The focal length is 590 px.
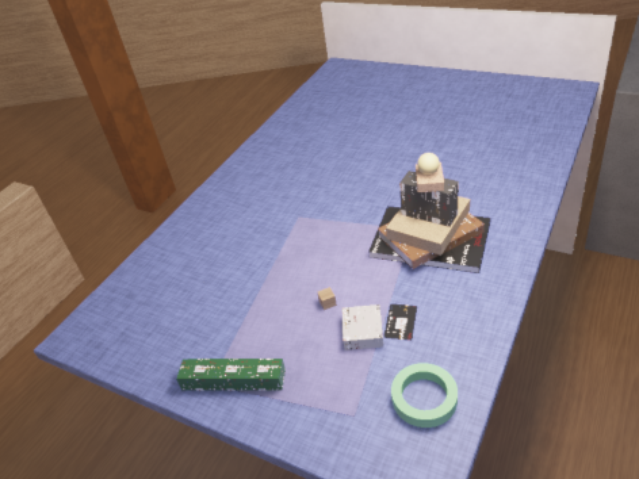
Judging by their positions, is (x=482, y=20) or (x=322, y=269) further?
(x=482, y=20)

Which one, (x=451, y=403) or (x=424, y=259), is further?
(x=424, y=259)

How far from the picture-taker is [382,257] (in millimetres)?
1279

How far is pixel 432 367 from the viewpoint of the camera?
3.388 feet

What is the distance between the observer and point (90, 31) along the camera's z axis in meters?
2.168

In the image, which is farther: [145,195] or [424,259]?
[145,195]

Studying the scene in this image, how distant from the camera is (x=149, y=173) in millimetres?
2610

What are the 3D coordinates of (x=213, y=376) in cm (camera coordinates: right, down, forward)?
(-18.9, 24.5, 106.5)

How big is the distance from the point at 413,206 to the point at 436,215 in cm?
5.1

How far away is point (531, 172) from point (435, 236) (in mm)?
394

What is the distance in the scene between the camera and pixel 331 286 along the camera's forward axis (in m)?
1.242

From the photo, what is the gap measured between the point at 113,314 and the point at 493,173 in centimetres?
94.1

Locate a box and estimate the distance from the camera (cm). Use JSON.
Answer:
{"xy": [429, 202], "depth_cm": 120.1}

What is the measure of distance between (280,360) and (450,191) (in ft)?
1.511

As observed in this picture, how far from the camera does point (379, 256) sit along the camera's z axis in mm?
1279

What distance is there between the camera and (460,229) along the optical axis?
1257 mm

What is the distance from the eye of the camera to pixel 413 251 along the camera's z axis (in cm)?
122.8

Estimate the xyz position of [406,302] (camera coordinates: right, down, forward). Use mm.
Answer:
(173, 125, 1182)
